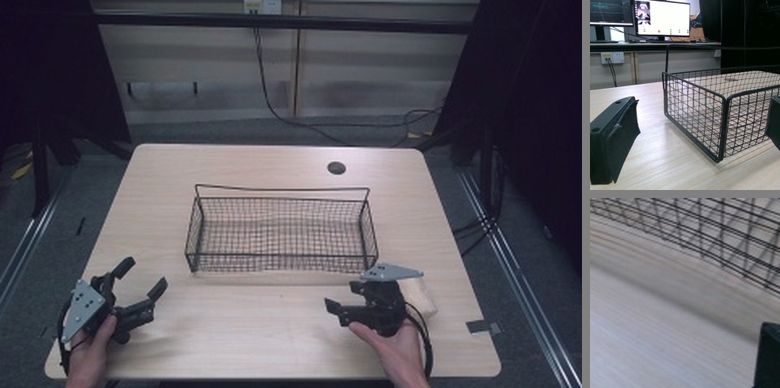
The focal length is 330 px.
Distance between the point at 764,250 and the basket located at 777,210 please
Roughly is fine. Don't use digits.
Three centimetres
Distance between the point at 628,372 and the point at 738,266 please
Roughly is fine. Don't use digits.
Eight centimetres
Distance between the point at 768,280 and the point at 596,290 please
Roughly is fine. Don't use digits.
Nine centimetres
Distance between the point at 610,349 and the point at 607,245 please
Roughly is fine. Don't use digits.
Seven centimetres
